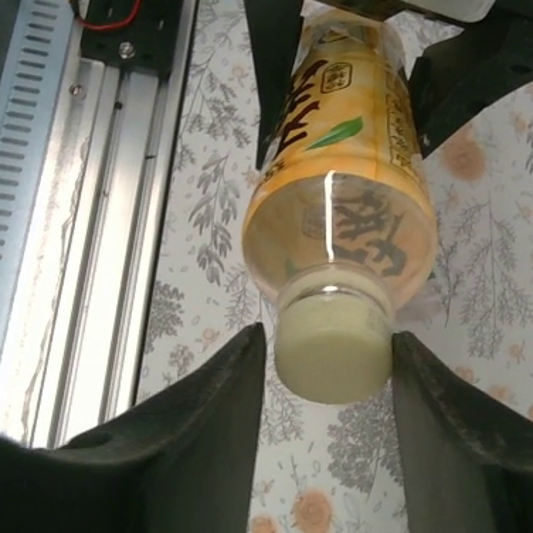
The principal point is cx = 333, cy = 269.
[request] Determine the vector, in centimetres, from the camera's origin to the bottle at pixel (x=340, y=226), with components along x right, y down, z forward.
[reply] [0.2, -1.2, 15.2]
